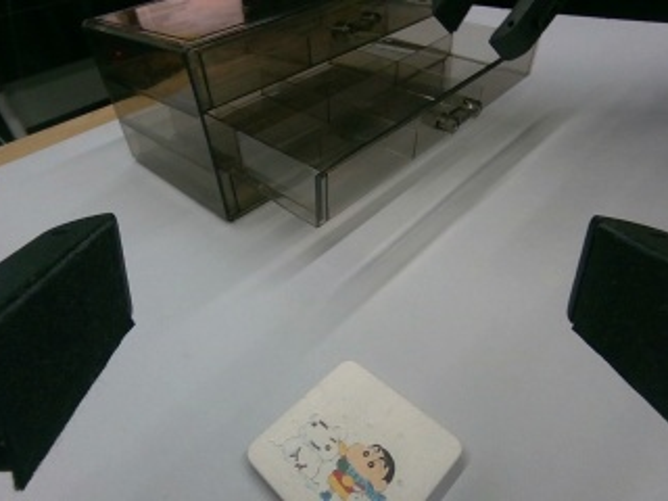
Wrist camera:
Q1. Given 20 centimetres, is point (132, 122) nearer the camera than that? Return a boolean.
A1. False

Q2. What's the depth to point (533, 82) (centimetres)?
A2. Approximately 41.8 centimetres.

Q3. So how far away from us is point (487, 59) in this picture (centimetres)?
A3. It's roughly 34.6 centimetres from the lens.

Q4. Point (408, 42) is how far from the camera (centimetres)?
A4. It's 33.0 centimetres away.

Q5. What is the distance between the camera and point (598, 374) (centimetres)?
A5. Its depth is about 18.5 centimetres.

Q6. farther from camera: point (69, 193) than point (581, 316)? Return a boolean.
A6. True

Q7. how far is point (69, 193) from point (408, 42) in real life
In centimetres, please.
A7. Around 27.2 centimetres, point to point.

